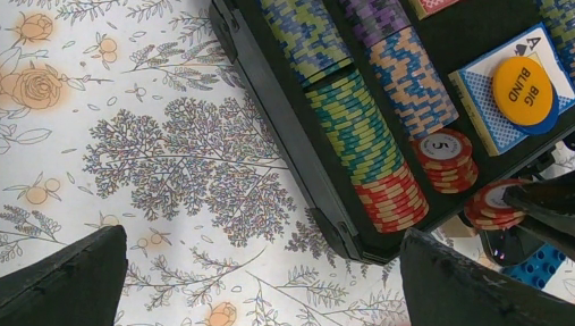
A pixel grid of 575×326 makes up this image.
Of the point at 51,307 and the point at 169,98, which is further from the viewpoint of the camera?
the point at 169,98

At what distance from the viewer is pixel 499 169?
0.34 meters

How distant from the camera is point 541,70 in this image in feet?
1.15

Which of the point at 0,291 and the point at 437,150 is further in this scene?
the point at 437,150

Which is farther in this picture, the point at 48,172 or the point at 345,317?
the point at 345,317

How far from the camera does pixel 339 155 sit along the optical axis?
12.00 inches

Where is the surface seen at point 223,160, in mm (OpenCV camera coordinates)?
(-44, -1, 333)

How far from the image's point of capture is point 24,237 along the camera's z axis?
284 millimetres

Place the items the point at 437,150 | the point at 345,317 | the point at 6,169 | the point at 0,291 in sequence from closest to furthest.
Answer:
the point at 0,291, the point at 6,169, the point at 437,150, the point at 345,317

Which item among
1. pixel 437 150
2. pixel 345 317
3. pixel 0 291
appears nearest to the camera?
pixel 0 291

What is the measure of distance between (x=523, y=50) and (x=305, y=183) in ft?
0.61

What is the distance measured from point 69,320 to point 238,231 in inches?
8.94

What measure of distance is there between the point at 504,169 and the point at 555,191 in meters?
0.06

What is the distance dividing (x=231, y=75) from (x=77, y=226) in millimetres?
144

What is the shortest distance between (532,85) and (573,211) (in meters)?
0.11

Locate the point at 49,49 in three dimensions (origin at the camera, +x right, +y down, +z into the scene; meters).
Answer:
(-0.152, -0.072, 0.304)

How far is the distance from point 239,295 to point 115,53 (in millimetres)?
180

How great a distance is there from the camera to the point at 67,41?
308mm

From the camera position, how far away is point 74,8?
0.31 metres

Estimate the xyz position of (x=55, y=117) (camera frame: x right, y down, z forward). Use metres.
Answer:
(-0.146, -0.028, 0.299)

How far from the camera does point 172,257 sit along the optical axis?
31.2cm

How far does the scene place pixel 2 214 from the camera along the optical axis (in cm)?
28.1

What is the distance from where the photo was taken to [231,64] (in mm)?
340
